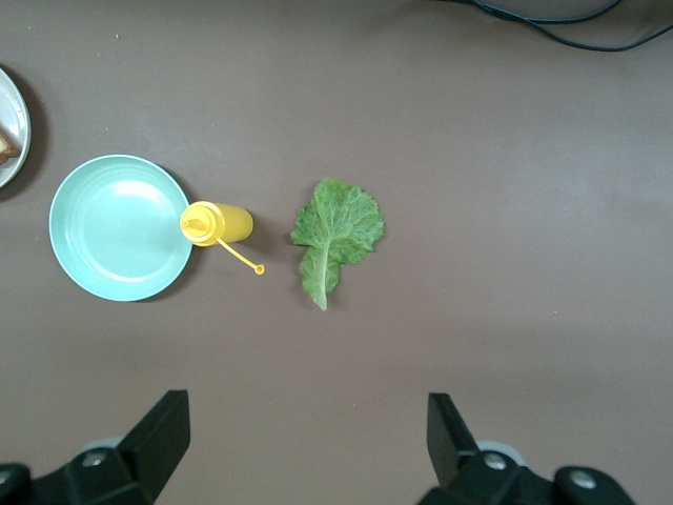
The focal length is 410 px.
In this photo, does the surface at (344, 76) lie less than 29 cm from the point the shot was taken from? No
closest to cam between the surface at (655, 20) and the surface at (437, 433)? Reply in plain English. The nearer to the camera, of the surface at (655, 20) and the surface at (437, 433), is the surface at (437, 433).
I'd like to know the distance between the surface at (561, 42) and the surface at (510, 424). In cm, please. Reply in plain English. The surface at (561, 42) and the surface at (510, 424) are 53.9 cm apart.
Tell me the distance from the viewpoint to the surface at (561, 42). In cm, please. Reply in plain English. From the lens, the surface at (561, 42) is about 54.5 cm away.
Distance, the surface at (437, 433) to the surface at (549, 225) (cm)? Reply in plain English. The segment joining the surface at (437, 433) and the surface at (549, 225) has a length of 51.6 cm.
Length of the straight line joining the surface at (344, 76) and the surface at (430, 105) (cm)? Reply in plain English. The vector from the surface at (344, 76) to the surface at (430, 105) has a length of 12.4 cm.
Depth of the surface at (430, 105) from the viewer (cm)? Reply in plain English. The camera is separated from the surface at (430, 105) by 55.5 cm.
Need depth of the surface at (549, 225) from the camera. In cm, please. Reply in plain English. The estimated depth of the surface at (549, 225) from the camera is 56.5 cm.
